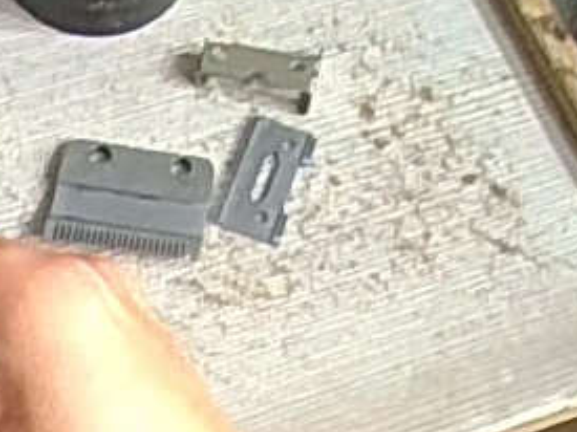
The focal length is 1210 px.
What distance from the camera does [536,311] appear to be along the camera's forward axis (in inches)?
13.94

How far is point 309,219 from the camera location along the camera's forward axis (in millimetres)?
363

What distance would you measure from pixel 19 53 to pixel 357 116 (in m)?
0.108

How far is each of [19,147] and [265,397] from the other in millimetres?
108

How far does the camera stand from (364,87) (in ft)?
1.267

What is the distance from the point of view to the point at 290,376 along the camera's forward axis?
339 millimetres

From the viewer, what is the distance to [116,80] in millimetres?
380

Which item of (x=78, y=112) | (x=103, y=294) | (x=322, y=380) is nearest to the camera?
(x=103, y=294)

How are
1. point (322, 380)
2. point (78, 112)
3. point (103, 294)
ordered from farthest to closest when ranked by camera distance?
point (78, 112)
point (322, 380)
point (103, 294)

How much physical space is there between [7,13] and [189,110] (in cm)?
6.9

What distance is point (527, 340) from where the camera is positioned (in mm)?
349

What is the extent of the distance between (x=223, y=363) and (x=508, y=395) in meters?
0.080

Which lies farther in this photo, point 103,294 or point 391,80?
point 391,80

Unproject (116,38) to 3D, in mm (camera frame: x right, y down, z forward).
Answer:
(-55, -56, 387)

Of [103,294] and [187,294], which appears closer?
[103,294]

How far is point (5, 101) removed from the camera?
0.372m

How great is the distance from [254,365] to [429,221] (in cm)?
7.0

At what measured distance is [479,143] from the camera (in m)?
0.379

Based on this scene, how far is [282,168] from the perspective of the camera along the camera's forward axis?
368 mm

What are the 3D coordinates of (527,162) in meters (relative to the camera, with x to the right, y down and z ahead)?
(0.073, -0.016, 0.378)

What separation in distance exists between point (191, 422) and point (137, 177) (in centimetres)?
11.2

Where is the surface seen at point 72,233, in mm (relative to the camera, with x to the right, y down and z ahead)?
(-63, 5, 350)

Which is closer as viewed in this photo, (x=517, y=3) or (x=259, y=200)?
(x=259, y=200)
